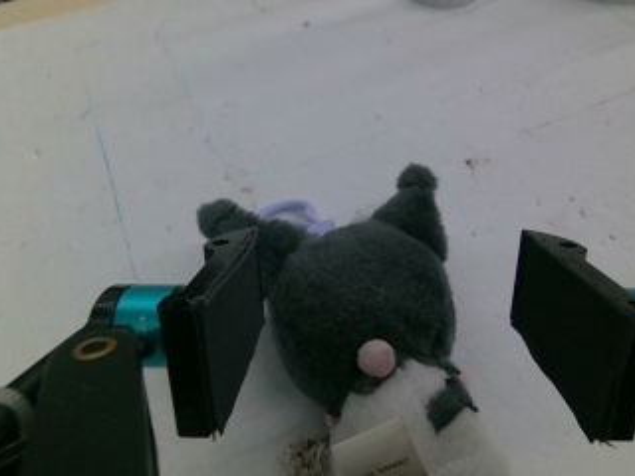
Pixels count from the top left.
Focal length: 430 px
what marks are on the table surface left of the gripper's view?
There's a thin blue line drawn on the pale surface, along with some faint scuffs.
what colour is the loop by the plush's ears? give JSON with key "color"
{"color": "light purple"}
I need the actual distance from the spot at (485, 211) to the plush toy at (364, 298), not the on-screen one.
Approximately 10.6 cm.
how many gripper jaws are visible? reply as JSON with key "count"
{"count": 2}
